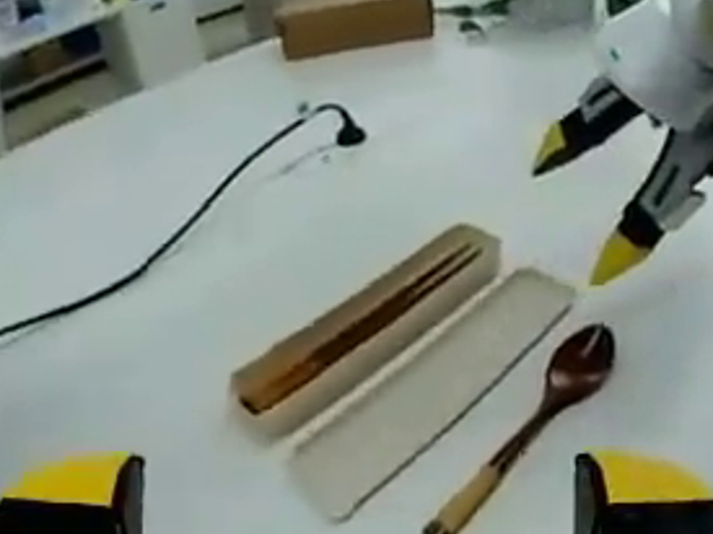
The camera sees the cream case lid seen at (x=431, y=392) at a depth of 14 inches.
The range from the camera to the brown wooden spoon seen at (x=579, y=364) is 13 inches.
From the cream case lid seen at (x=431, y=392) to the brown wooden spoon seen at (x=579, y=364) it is 4 inches.
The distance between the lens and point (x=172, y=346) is 17 inches.
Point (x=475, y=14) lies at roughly 40 inches from the camera.
